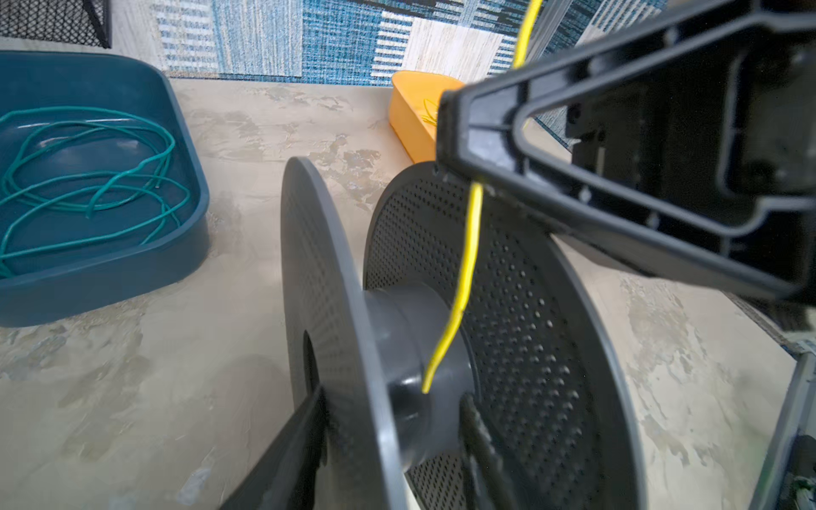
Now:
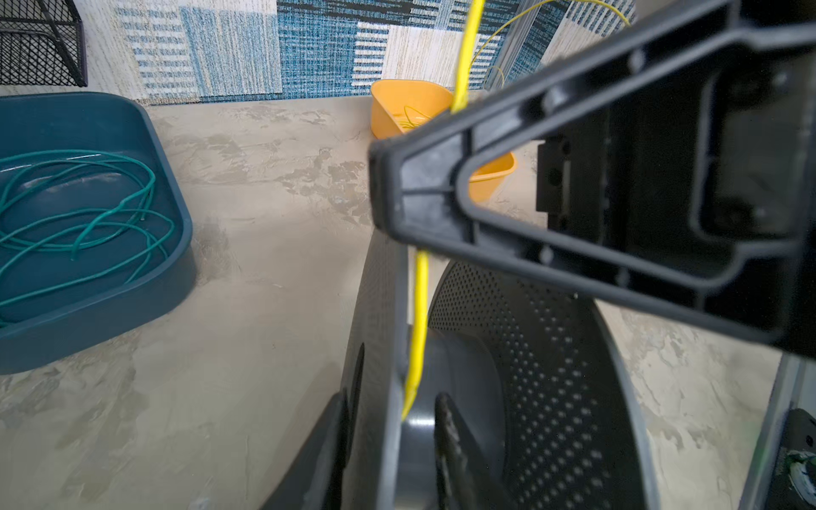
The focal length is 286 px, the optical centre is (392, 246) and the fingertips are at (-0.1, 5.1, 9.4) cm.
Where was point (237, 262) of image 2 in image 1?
[249, 239]
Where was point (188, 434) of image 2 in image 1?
[192, 404]
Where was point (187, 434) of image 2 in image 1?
[191, 404]
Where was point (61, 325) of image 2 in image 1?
[73, 280]
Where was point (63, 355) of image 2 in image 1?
[71, 313]
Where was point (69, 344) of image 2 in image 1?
[79, 302]
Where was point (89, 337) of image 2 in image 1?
[99, 297]
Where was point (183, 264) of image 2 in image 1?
[196, 233]
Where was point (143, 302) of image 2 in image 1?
[155, 266]
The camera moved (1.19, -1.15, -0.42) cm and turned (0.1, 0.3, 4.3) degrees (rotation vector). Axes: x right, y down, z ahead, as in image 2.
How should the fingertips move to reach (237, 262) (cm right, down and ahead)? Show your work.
Match in image 1: (249, 239)
Lens distortion: small, but non-square pixels can throw off triangulation
Estimated depth ~ 29.1 cm
Right of the camera = (x - centre x) * depth / focal length = (237 - 392) * 29.1 / 286 = -15.8 cm
Down from the camera = (y - centre y) * depth / focal length = (262 - 246) * 29.1 / 286 = 1.6 cm
Offset = (right, down, depth) - fingertips = (-15.8, 1.6, 29.1) - (-0.1, 5.1, 9.4) = (-15.7, -3.5, 19.7) cm
Would the fingertips close on that exact spot? no
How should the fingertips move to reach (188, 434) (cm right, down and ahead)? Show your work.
Match in image 1: (192, 404)
Lens distortion: small, but non-square pixels can throw off triangulation
Estimated depth ~ 20.3 cm
Right of the camera ~ -14.4 cm
Down from the camera ~ 12.5 cm
Offset = (right, down, depth) - fingertips = (-14.4, 12.5, 20.3) - (-0.1, 5.1, 9.4) = (-14.3, 7.4, 10.9) cm
Would the fingertips close on that exact spot? no
